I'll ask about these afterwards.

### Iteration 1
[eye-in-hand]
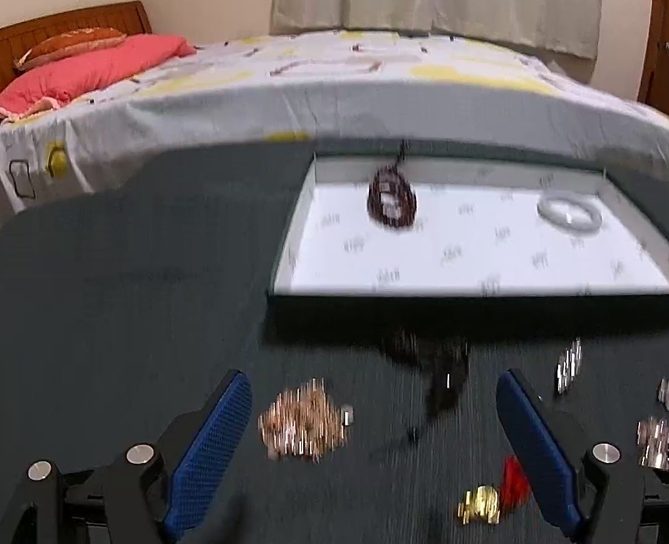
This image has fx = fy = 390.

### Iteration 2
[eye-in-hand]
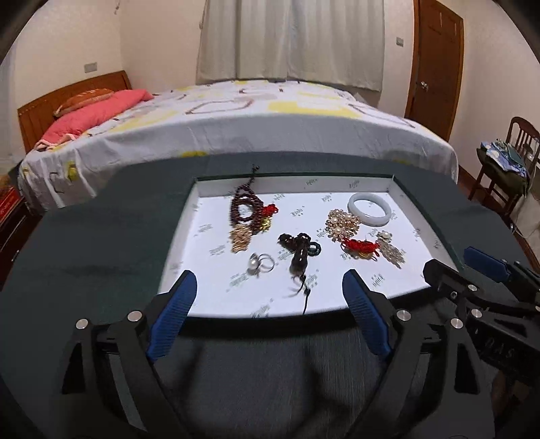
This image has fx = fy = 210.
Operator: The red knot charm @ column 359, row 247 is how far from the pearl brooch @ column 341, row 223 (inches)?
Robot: 1.8
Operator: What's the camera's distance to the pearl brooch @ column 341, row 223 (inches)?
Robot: 10.1
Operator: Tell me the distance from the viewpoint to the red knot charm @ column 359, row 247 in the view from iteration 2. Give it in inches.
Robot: 8.6
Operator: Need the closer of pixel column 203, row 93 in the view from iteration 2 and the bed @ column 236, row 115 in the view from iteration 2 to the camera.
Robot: bed @ column 236, row 115 in the view from iteration 2
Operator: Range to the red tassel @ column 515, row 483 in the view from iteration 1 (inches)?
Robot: 5.5
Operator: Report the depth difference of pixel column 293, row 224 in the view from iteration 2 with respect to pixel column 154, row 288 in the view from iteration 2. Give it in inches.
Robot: 3.0
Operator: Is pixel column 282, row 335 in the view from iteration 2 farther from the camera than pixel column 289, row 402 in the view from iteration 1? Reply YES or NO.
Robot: NO
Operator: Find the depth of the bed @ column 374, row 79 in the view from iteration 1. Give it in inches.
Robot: 21.8
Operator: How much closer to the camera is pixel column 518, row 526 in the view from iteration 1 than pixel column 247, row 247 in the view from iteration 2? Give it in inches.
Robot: 4.1
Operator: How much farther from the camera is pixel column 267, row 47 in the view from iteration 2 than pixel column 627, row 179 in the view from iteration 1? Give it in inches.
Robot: 32.8
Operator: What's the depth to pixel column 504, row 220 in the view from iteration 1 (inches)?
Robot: 12.7
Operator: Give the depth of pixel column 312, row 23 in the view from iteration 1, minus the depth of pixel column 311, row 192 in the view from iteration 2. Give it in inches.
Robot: 51.7
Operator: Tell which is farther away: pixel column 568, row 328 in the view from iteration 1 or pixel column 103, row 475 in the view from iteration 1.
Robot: pixel column 568, row 328 in the view from iteration 1
